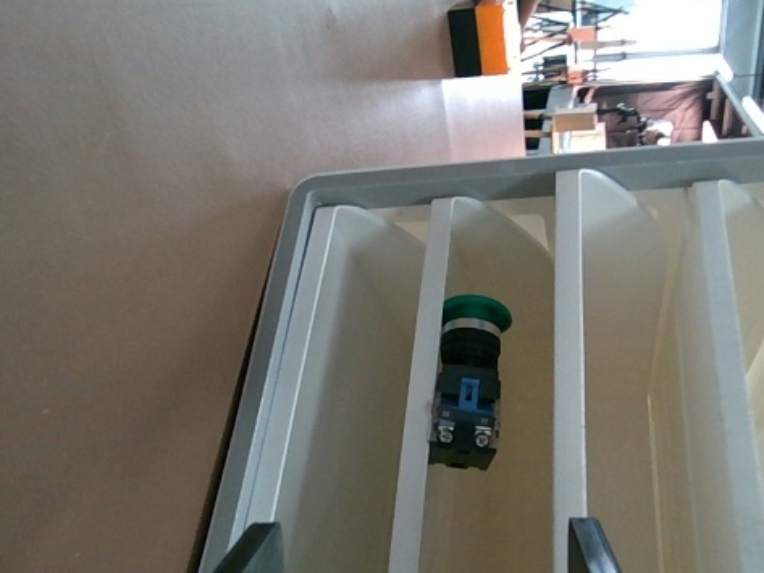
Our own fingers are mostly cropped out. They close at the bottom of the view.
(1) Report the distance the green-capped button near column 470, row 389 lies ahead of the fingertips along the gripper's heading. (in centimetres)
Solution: 12 centimetres or so.
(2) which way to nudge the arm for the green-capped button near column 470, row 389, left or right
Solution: Looks like right.
